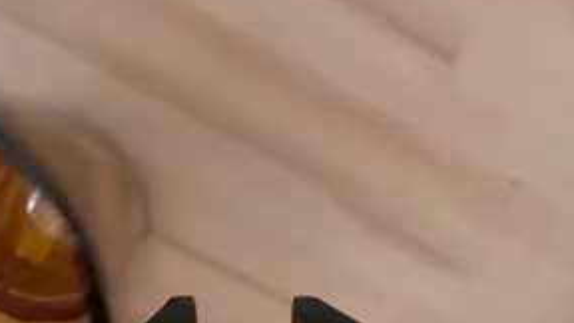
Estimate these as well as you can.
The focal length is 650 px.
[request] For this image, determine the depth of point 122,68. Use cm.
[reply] 20.1 centimetres
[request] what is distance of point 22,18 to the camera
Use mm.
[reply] 197 millimetres
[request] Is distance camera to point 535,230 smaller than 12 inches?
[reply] yes
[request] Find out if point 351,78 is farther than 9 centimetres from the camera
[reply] yes
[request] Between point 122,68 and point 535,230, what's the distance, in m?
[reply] 0.138 metres
